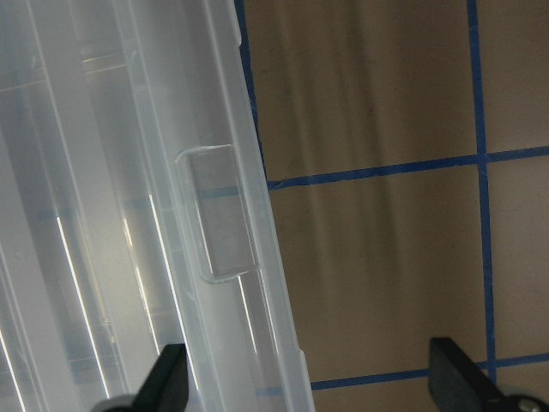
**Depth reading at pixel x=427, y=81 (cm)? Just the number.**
41.8

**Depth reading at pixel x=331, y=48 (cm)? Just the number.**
41.3

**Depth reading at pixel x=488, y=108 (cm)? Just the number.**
42.1

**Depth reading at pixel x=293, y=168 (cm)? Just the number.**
43.1

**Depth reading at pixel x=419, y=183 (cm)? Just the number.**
43.3

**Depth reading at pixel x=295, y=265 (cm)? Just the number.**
44.6

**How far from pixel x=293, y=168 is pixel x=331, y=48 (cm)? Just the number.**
13.0

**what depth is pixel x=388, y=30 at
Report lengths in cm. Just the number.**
41.1

